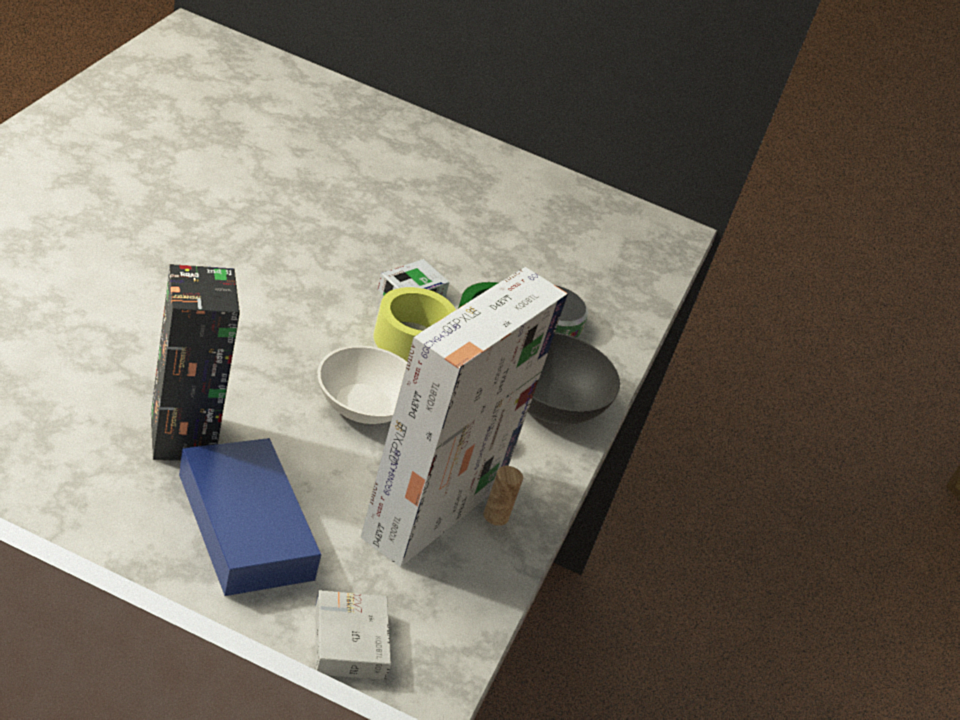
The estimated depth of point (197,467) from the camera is one hundred fifty-two centimetres.
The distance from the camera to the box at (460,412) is one hundred forty-three centimetres.
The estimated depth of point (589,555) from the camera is two hundred sixty-seven centimetres.
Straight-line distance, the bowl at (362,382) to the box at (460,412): thirty-four centimetres.
